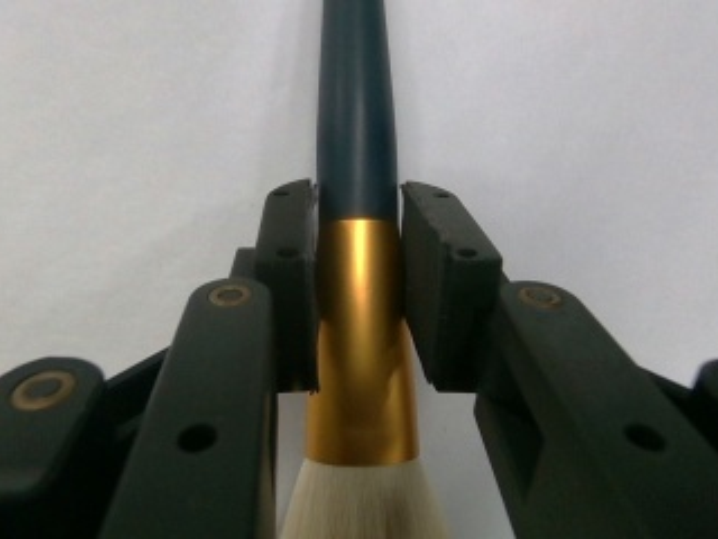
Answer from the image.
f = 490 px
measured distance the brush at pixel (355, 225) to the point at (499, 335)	1.3 in
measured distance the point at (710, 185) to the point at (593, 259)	1.5 in
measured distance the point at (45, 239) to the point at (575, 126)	5.3 in
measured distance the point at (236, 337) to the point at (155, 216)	2.5 in
